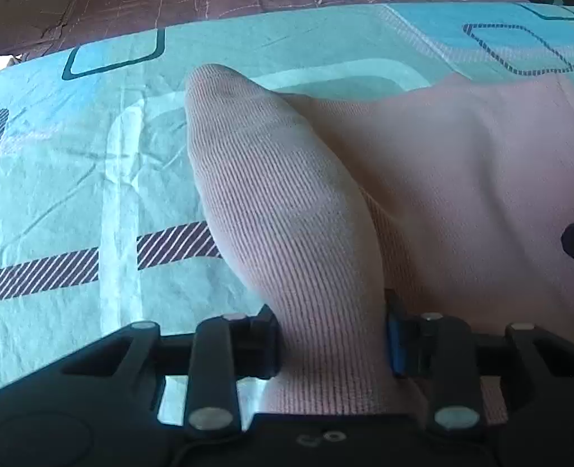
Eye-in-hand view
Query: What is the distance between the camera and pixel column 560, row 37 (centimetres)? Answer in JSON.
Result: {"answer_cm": 38.9}
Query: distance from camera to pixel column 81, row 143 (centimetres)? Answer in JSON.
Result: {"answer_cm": 27.9}
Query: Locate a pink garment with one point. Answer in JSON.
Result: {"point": [457, 178]}
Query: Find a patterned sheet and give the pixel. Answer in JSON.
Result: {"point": [37, 155]}
